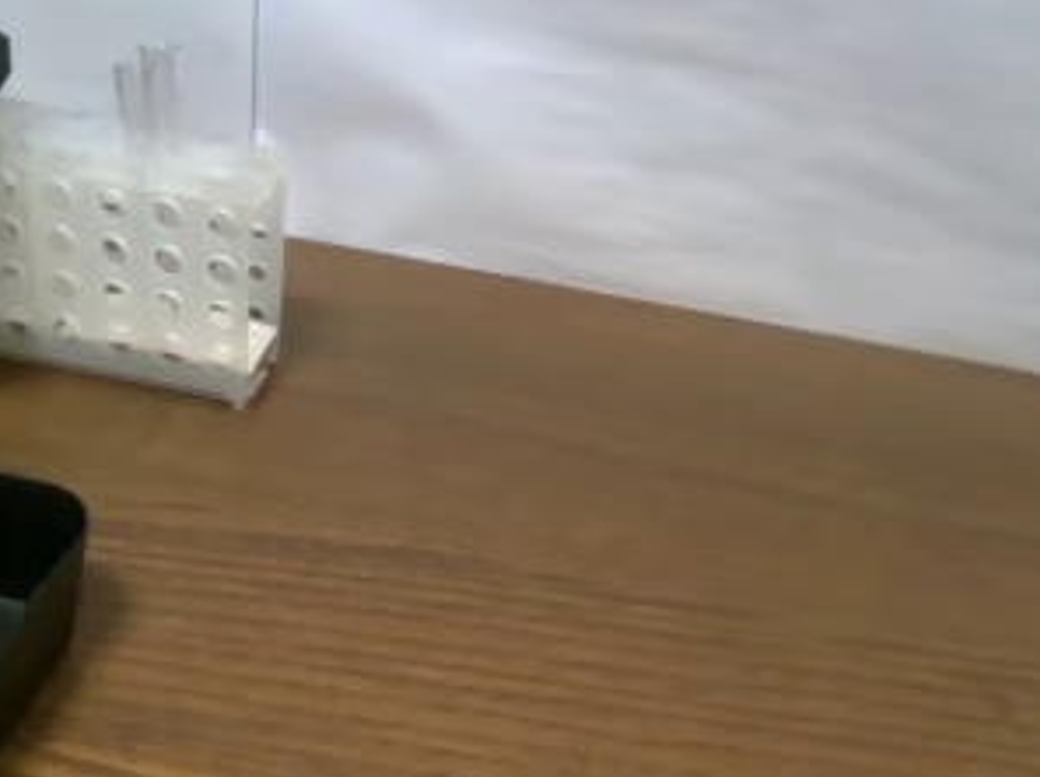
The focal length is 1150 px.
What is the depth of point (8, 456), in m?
0.435
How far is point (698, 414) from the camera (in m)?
0.535
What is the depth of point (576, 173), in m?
0.599
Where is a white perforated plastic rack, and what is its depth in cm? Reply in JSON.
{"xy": [96, 264], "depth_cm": 46.5}
